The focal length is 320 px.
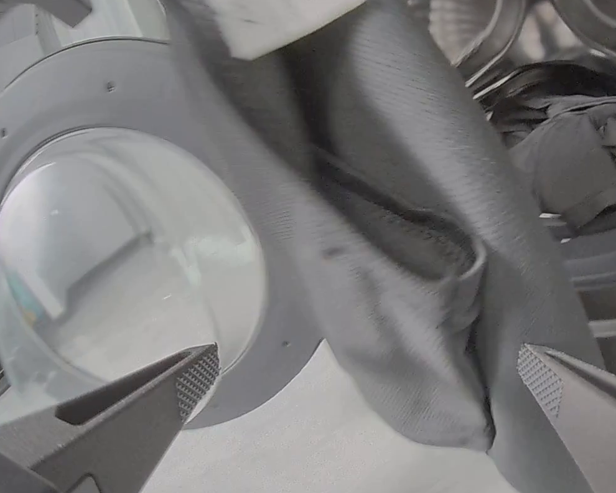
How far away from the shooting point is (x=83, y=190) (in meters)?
0.286

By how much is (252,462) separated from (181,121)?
2.176ft

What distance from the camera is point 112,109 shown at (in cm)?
25.9

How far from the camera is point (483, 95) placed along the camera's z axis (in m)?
0.410

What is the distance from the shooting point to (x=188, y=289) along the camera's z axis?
33.4cm

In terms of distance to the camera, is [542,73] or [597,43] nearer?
[597,43]

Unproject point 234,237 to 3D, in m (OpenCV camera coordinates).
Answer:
(-0.071, -0.008, 0.313)

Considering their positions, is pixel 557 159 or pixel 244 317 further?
pixel 244 317

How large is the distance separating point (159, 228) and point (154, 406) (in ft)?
0.879

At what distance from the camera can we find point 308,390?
73.0 cm

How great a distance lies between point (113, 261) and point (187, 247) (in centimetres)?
9.1

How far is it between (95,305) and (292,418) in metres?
0.498

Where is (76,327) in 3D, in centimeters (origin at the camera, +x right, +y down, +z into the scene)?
(-26.0, 9.8, 33.2)

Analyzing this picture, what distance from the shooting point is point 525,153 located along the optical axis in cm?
29.7

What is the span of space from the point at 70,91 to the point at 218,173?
16.5 cm

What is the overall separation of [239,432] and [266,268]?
587 millimetres

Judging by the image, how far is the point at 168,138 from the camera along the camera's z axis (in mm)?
273

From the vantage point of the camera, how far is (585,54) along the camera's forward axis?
10.76 inches

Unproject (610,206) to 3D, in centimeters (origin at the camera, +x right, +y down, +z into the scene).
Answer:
(26.1, -2.4, 20.7)

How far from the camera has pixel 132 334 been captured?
0.348 m

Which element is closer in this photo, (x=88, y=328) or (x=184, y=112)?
(x=184, y=112)
